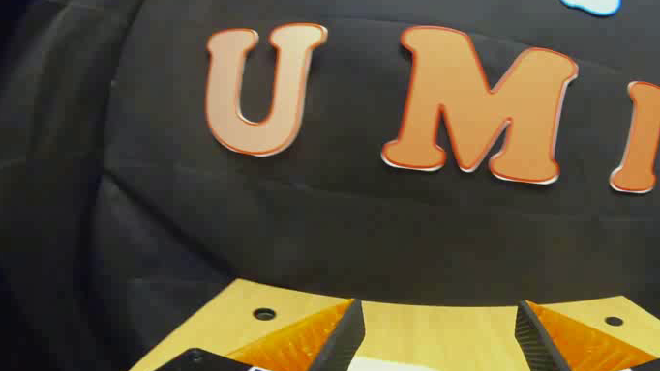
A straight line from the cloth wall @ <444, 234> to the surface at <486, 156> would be 23.0 cm long.
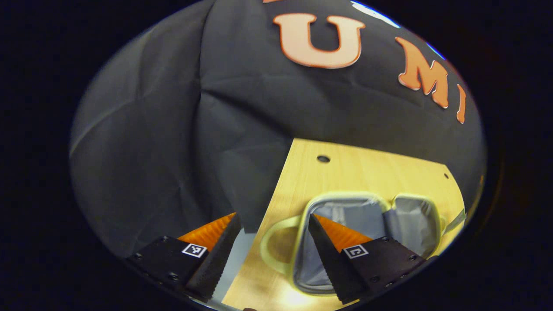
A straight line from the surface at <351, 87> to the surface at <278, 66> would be 24.6 cm long.
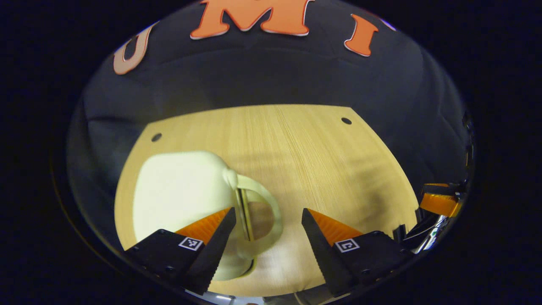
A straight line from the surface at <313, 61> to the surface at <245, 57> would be 23.2 cm long.
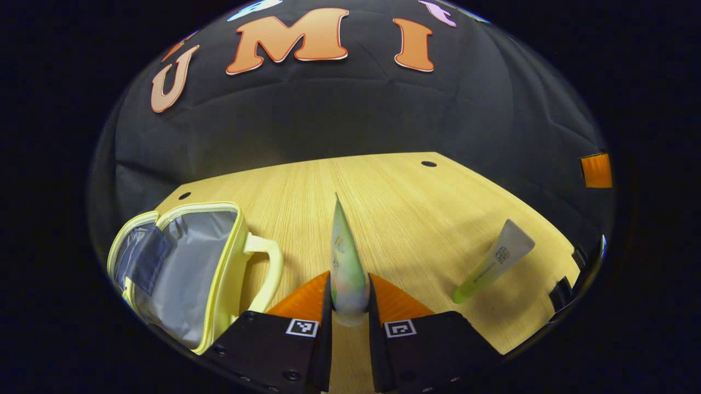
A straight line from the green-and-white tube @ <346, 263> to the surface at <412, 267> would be 13.3 cm long.
